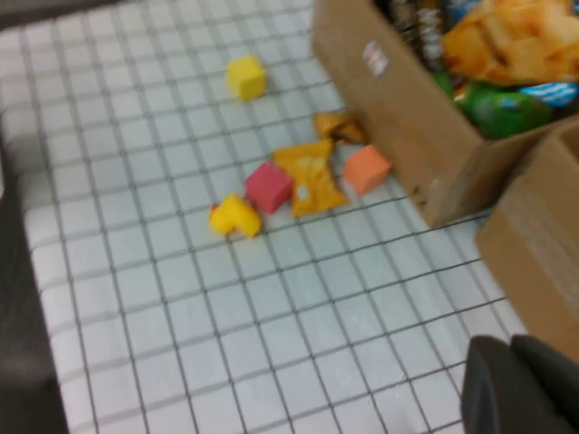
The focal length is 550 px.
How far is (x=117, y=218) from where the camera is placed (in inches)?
22.56

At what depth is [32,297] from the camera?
1.739 feet

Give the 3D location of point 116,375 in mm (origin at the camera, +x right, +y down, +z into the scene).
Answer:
(-154, 132, 496)

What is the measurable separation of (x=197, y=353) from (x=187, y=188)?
7.24 inches

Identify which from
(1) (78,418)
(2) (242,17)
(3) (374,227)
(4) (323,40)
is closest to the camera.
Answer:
(1) (78,418)

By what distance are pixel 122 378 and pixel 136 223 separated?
160mm

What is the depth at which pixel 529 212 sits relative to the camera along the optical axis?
48.9 centimetres

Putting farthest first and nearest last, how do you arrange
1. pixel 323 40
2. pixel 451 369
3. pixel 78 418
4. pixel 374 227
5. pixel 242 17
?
1. pixel 242 17
2. pixel 323 40
3. pixel 374 227
4. pixel 451 369
5. pixel 78 418

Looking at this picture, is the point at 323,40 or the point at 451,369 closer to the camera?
the point at 451,369

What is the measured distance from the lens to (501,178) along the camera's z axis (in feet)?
1.825

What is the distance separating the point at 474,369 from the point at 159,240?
48.6 centimetres

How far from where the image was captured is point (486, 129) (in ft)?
1.946

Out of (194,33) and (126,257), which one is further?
(194,33)

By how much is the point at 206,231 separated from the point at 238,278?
6.3 centimetres

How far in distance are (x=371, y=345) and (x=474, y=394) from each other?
0.433 meters

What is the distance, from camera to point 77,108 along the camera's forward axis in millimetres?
640

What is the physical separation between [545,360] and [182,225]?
1.646 ft

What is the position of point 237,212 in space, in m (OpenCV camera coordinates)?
(-0.051, -0.017, 0.552)

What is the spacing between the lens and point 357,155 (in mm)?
609

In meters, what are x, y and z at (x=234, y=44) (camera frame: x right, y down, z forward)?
(-0.069, -0.242, 0.722)

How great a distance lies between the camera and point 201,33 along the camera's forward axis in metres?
0.726

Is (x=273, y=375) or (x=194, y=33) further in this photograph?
(x=194, y=33)

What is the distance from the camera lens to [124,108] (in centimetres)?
64.7
